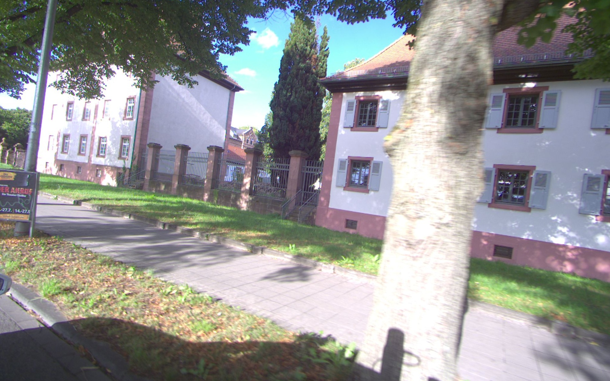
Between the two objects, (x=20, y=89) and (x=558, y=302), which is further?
(x=20, y=89)

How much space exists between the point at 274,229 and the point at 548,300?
6.82m

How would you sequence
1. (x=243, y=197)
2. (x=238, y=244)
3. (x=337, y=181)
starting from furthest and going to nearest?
(x=243, y=197), (x=337, y=181), (x=238, y=244)

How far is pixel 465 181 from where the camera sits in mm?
1830

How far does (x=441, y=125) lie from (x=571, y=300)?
18.6 feet

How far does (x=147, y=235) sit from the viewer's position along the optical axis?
7.52 meters

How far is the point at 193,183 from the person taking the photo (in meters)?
25.1

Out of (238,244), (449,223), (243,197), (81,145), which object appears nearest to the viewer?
(449,223)

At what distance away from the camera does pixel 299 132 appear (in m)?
17.7

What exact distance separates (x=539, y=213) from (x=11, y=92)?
29000 mm

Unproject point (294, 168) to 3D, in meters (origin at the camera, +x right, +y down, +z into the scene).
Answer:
(-0.64, -1.65, 17.33)

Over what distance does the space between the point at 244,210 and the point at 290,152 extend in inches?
158

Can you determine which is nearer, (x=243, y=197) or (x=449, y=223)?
(x=449, y=223)

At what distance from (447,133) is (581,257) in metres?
12.8

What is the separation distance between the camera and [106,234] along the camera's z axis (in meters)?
7.09

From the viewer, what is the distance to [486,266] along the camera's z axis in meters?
8.48

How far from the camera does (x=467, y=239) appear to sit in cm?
178

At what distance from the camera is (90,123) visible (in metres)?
30.2

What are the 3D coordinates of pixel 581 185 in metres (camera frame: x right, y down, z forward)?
(9.71, -0.45, 11.08)

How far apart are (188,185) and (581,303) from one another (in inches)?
846

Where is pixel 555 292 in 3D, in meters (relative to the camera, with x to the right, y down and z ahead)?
(4.85, 1.74, 6.09)

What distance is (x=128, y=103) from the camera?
1069 inches

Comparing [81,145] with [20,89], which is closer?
[20,89]
